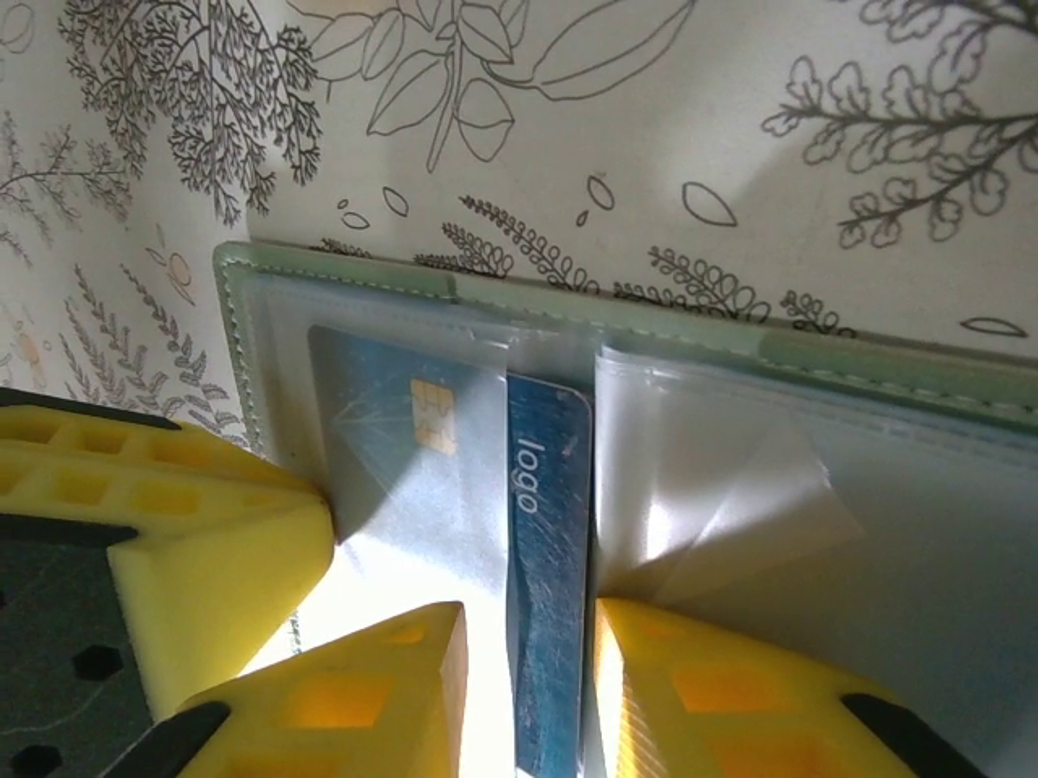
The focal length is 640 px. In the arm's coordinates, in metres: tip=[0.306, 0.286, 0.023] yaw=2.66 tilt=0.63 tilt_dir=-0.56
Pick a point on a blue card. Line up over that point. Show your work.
Blue card: at (544, 534)
Where the gripper would land: (554, 605)
Error right in the image ≈ -0.002 m
Error up in the image ≈ 0.013 m
Image right, in the arm's axes = (cos(yaw), sin(yaw)) = (cos(2.66), sin(2.66)) = (-0.886, 0.463)
Image up, in the arm's axes = (-sin(yaw), cos(yaw)) = (-0.463, -0.886)
Move = error right × image right + error up × image up = -0.002 × (-0.886, 0.463) + 0.013 × (-0.463, -0.886) = (-0.004, -0.012) m
Target = tip + move = (0.306, 0.286) + (-0.004, -0.012) = (0.302, 0.274) m
Distance to move = √((-0.004)² + (-0.012)²) = 0.013 m
Already lined up (within 0.02 m)? 0.013 < 0.02, so yes
